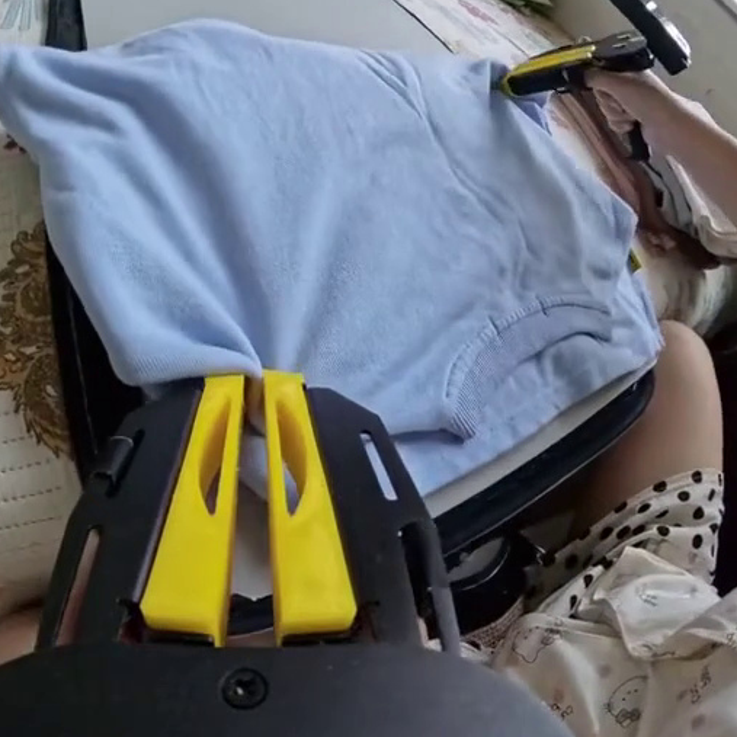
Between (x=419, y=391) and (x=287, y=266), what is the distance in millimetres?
150

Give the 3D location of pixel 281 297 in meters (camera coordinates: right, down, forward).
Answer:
(-0.066, -0.055, 0.307)

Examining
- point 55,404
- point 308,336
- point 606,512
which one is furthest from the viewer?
point 606,512

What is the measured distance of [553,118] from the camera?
81.9 cm

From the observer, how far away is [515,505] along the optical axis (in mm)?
382

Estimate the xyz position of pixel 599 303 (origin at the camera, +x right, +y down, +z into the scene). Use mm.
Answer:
(306, -82, 502)

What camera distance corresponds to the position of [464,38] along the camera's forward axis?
0.85 m

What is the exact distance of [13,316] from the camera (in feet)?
0.79

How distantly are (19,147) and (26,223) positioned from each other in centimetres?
11.9

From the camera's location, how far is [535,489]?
0.40m

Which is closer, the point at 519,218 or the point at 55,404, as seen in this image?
the point at 55,404

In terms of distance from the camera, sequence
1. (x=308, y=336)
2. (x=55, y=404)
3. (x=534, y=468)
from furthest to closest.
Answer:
(x=534, y=468), (x=308, y=336), (x=55, y=404)

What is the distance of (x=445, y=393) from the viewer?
1.179 ft

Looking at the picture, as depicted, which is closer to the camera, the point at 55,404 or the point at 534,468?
the point at 55,404

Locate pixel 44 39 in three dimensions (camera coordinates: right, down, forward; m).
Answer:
(-0.432, -0.502, 0.348)

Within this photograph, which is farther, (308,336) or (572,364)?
(572,364)

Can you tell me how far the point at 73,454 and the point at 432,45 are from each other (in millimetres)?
890

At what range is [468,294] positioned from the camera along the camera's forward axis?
41.4cm

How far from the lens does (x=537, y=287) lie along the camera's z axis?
0.47 m

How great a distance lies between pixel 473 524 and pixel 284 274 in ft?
0.89

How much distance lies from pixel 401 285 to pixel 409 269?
2.1cm

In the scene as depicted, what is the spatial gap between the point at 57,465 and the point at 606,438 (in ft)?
1.88

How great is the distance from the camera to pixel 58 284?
26.3cm
